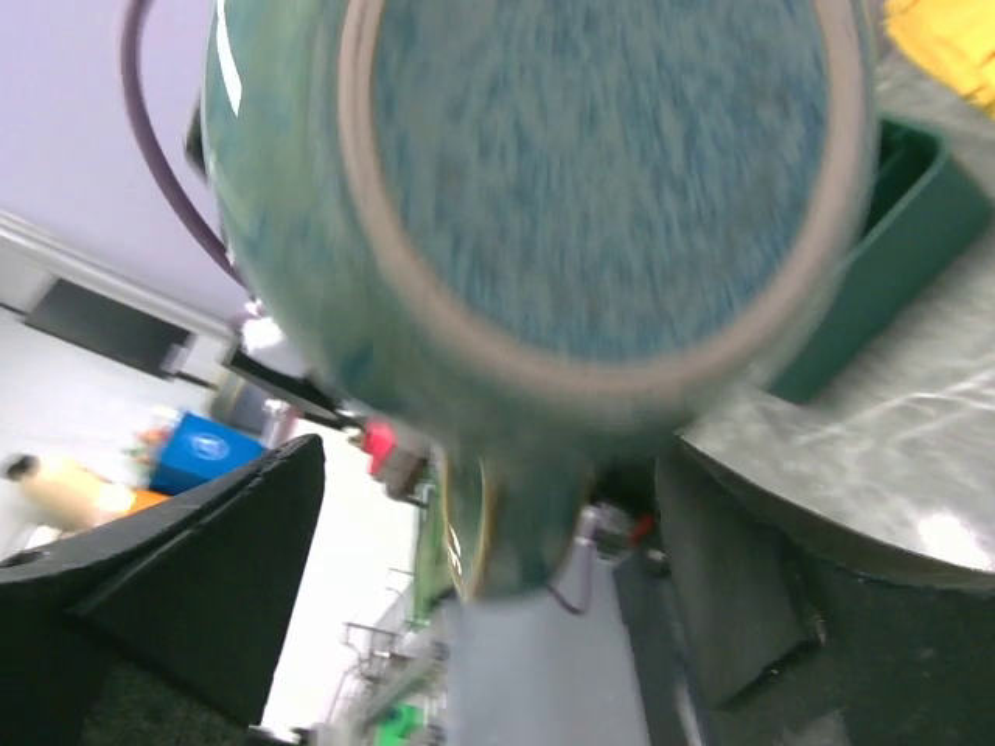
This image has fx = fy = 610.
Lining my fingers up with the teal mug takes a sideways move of 0.9 cm to the right.
